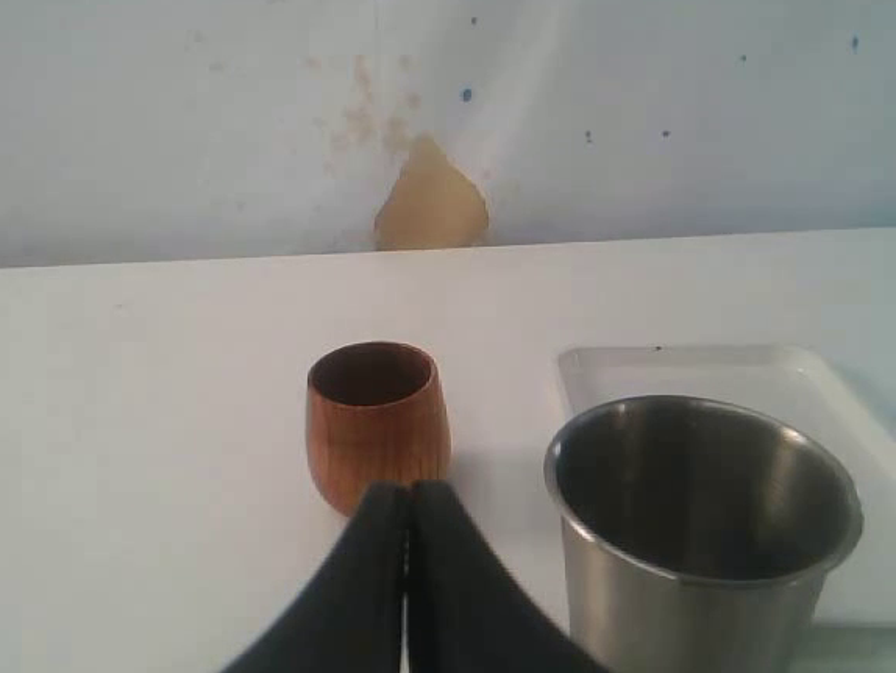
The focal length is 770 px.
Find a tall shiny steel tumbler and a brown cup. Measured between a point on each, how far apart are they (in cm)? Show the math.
Tall shiny steel tumbler: at (711, 519), depth ~ 31.8 cm
Brown cup: at (376, 423), depth ~ 35.3 cm
Difference across the image ~ 14.2 cm
Depth difference = 35.3 - 31.8 = 3.5 cm
Total distance = sqrt(difference across the image**2 + depth difference**2) = sqrt(14.2**2 + 3.5**2) = 14.6 cm
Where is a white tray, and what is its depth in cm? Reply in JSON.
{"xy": [782, 381], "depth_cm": 50.3}
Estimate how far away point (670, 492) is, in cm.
32.2
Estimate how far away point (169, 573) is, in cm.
38.6
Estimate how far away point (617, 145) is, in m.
0.682
